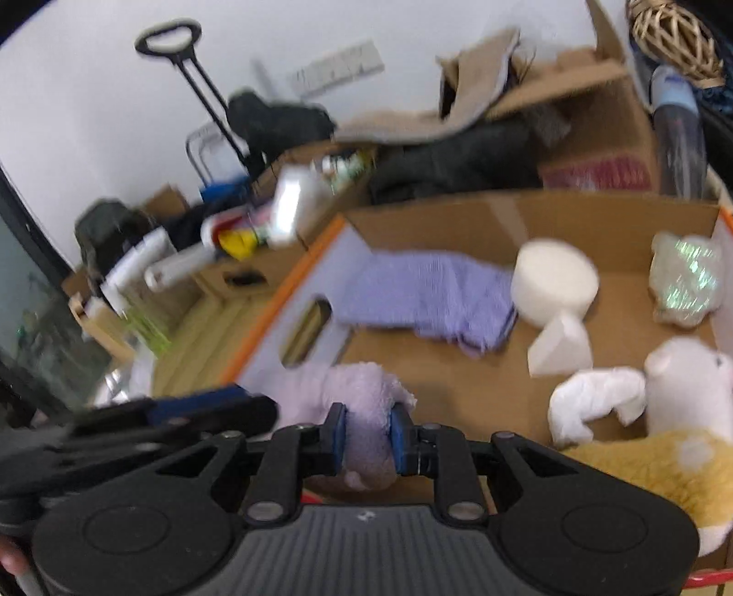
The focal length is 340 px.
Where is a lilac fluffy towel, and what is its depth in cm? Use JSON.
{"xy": [454, 296], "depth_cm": 22.3}
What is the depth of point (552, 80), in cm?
25.3
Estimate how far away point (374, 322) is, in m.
0.250
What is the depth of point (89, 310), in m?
0.387
